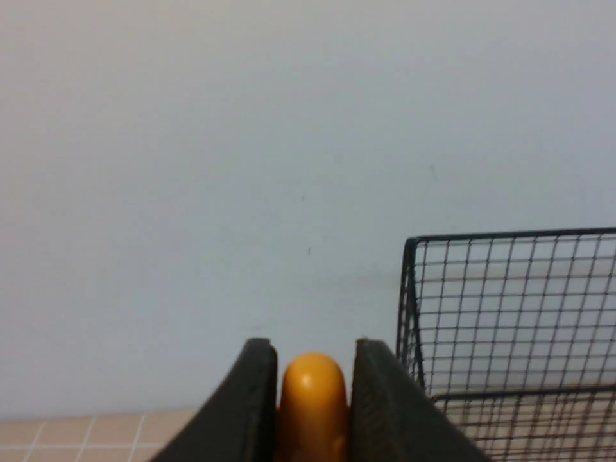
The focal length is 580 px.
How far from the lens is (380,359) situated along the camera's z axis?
10.3cm

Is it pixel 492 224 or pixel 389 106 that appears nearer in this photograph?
pixel 389 106

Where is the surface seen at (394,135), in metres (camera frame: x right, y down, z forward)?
(0.067, -0.073, 0.445)

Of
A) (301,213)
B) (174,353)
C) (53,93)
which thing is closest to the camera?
(53,93)

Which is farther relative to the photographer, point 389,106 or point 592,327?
point 592,327

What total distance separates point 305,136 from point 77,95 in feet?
0.548

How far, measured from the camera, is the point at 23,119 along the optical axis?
1.386 ft

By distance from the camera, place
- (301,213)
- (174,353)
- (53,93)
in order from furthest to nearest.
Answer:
(174,353), (301,213), (53,93)

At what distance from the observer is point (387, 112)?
1.429ft

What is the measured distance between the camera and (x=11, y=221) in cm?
46.1

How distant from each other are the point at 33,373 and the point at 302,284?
267 millimetres

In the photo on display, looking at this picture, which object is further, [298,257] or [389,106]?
[298,257]

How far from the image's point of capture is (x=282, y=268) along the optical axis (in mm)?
499

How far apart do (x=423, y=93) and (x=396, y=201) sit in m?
0.090

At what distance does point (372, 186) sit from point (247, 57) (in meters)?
0.139

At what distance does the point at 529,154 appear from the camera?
459 millimetres

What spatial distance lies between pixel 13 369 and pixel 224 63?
349 millimetres

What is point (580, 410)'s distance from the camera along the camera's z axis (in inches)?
21.54

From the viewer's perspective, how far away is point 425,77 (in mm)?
425

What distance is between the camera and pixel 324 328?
0.534 m

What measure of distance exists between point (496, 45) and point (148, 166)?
0.271 meters

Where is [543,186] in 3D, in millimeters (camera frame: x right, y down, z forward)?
(191, -36, 474)

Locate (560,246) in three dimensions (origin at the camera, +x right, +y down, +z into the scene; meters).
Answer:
(0.216, 0.014, 0.499)
